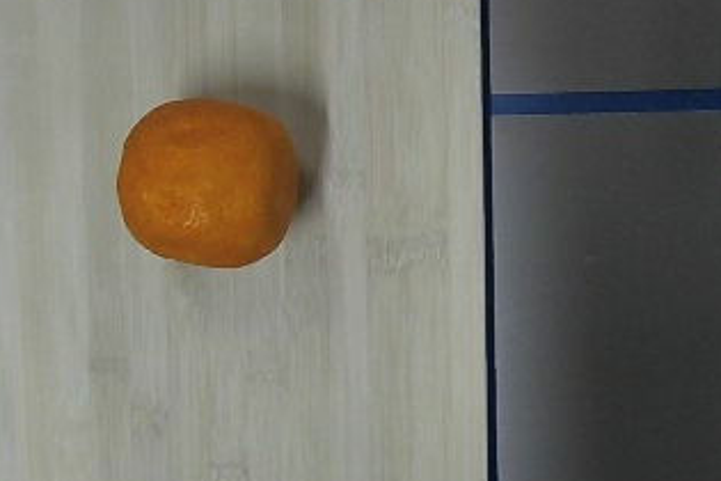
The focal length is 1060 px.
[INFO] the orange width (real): 7.4 cm
